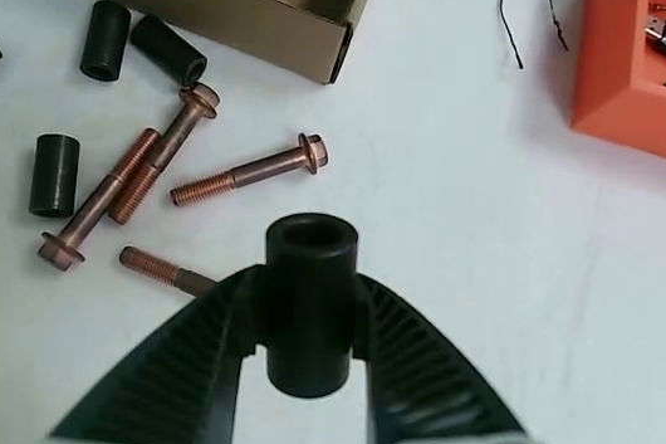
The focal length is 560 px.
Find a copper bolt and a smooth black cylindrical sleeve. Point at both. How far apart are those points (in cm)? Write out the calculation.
Copper bolt: pixel (199, 99), depth ≈ 26.2 cm
Smooth black cylindrical sleeve: pixel (107, 37), depth ≈ 26.6 cm
Difference across the image ≈ 5.3 cm
Depth difference = 26.6 - 26.2 = 0.4 cm
Distance = √(difference across the image² + depth difference²) = √(5.3² + 0.4²) = 5.3 cm
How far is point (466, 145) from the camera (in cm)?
29.3
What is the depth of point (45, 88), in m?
0.270
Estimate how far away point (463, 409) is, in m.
0.090
